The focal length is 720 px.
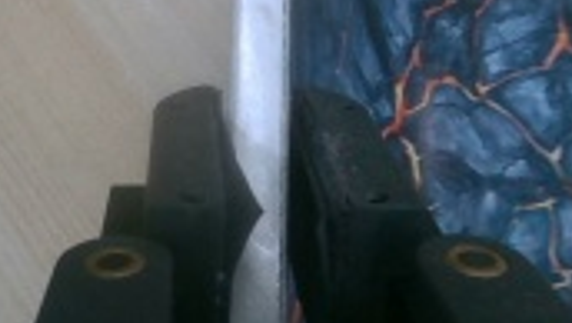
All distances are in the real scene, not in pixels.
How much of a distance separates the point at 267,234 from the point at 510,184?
0.10m

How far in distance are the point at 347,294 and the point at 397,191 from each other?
12mm

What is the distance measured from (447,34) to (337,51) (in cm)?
2.7

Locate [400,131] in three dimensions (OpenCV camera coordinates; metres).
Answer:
(0.026, -0.007, 0.175)

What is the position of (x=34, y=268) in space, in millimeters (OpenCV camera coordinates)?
(-60, 26, 169)

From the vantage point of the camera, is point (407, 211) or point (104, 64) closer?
point (407, 211)

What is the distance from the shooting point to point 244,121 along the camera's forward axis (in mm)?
90

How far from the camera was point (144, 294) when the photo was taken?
0.07 meters

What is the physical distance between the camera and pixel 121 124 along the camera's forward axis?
0.17 meters

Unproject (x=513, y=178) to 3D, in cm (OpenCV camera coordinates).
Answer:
(5.1, 0.3, 17.4)

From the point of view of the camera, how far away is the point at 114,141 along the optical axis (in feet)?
0.57

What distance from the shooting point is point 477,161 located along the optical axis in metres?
0.17

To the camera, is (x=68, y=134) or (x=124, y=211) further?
(x=68, y=134)

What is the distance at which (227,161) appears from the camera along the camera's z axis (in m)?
0.09

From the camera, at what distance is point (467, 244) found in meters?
0.08

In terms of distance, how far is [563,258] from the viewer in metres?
0.17

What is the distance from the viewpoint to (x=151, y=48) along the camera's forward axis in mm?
177

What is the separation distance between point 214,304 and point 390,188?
0.075ft

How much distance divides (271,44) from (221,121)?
0.01 metres

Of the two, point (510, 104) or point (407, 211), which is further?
point (510, 104)
